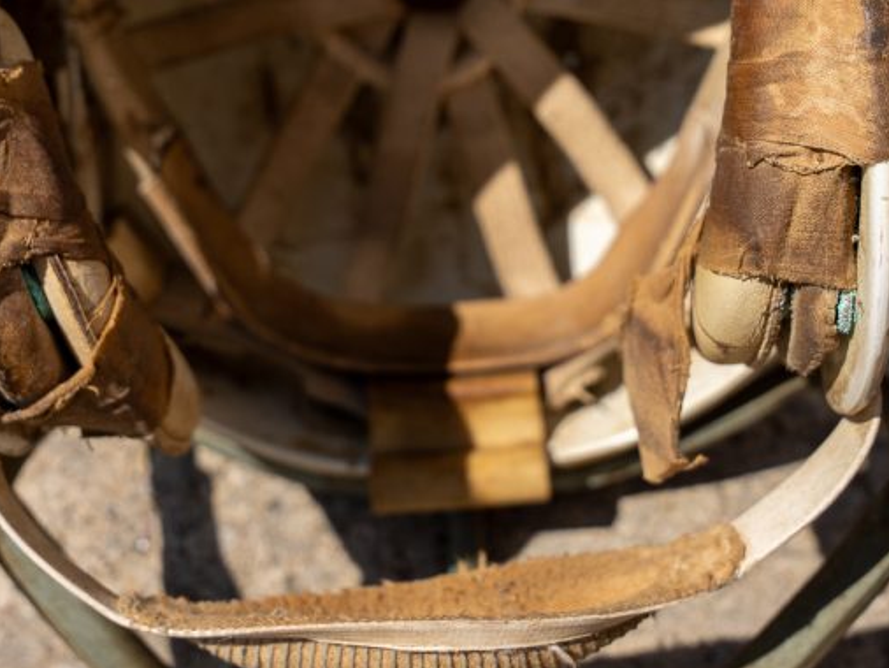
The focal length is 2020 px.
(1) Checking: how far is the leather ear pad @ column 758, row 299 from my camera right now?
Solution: Roughly 401 millimetres.
